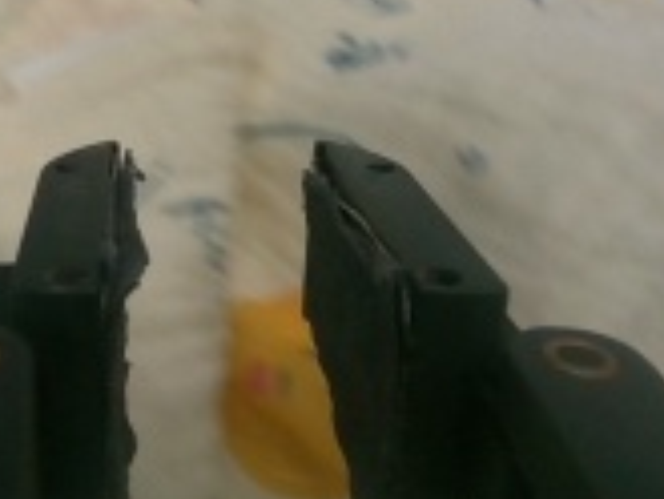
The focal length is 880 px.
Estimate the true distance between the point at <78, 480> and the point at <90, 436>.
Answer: 0.4 centimeters
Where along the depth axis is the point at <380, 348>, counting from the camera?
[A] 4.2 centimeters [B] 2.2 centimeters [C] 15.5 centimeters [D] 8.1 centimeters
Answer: [D]
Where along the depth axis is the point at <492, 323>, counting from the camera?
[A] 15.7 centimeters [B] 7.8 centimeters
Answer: [B]
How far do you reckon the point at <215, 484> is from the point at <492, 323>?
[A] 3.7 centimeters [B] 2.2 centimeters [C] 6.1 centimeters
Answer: [C]
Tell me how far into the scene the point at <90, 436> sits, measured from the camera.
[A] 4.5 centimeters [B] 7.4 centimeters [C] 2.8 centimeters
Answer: [B]
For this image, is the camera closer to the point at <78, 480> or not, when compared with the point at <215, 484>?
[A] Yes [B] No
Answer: [A]
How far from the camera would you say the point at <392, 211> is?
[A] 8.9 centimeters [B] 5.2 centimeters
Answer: [A]
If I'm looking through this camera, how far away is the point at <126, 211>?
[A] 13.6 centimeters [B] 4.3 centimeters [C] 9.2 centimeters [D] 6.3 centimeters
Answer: [C]
